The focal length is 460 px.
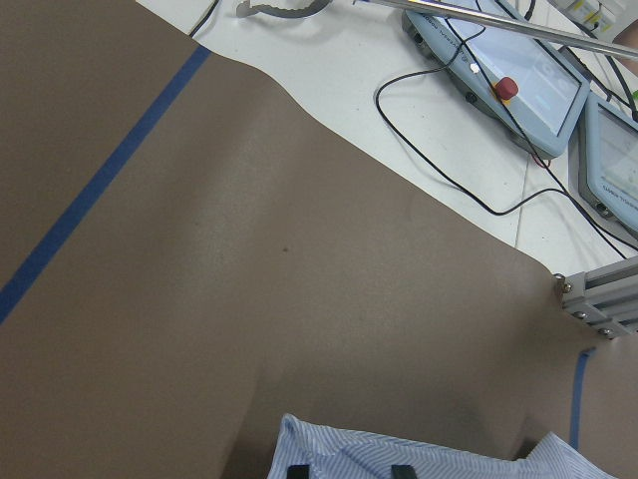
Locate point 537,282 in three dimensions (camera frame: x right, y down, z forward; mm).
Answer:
(194, 36, 413)

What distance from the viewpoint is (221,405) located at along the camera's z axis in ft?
0.858

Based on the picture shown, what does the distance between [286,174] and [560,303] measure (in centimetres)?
27.1

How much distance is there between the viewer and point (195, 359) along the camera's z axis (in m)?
0.264

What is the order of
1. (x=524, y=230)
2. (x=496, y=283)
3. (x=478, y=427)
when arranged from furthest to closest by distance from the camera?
(x=524, y=230) → (x=496, y=283) → (x=478, y=427)

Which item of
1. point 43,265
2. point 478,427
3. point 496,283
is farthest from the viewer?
point 496,283

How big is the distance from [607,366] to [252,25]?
1.642 feet

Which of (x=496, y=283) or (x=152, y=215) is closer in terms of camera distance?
(x=152, y=215)

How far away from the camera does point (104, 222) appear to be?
0.270 m

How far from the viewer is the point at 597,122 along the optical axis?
28.53 inches

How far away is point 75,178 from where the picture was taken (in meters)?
0.272

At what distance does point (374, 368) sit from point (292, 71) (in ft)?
1.169

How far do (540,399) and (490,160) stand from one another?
1.152ft

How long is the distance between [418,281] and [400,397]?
0.291ft

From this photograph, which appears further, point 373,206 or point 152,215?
point 373,206

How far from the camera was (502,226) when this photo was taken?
585 mm

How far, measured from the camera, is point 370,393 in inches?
11.98

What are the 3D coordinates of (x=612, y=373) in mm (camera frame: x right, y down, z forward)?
(263, 118, 415)

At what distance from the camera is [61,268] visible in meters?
0.251

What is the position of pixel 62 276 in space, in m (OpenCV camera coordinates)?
(-0.139, 0.019, 0.249)

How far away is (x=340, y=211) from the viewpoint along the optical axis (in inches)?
13.73

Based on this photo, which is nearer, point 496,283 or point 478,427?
point 478,427

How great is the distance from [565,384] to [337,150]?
271 mm
